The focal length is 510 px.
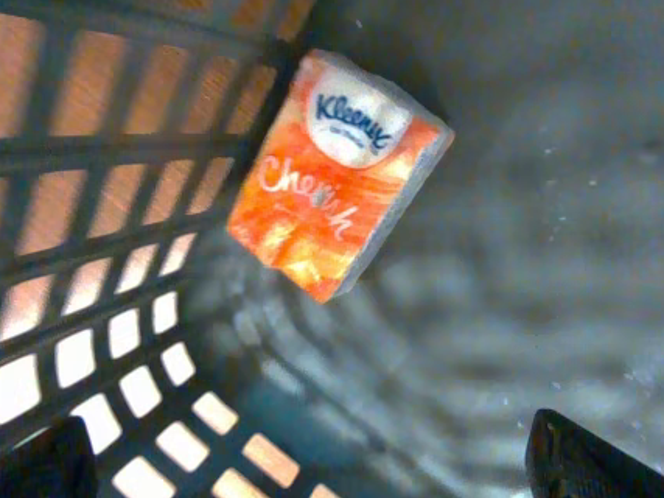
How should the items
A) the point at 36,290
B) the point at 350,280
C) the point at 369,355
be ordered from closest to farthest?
the point at 36,290 → the point at 350,280 → the point at 369,355

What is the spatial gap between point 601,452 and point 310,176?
12.2cm

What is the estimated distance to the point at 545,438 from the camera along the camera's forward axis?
83 mm

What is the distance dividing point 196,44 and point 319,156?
0.053m

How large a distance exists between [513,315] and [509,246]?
0.026 meters

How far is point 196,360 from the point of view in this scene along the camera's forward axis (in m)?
0.227

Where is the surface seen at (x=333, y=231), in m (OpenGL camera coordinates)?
(0.000, 0.006, -0.175)

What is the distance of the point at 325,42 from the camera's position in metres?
0.180

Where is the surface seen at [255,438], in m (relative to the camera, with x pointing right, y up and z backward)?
(-0.034, -0.084, -0.221)

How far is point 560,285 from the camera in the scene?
0.590 feet

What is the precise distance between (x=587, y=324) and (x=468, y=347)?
4.3 centimetres

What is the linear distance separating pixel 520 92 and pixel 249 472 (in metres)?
0.178

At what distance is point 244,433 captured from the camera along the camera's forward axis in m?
0.221

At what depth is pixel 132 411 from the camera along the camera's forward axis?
195mm

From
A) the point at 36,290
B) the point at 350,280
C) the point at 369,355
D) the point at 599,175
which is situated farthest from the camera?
the point at 369,355

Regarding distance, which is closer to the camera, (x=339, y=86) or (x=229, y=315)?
(x=339, y=86)

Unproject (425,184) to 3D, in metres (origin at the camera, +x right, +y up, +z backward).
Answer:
(0.034, 0.023, -0.186)

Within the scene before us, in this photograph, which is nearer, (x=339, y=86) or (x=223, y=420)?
(x=339, y=86)

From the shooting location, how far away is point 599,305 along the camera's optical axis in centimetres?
17.7

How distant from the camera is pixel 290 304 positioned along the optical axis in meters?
0.219

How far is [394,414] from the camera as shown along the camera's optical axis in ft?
0.716

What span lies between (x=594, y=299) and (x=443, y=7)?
0.365ft
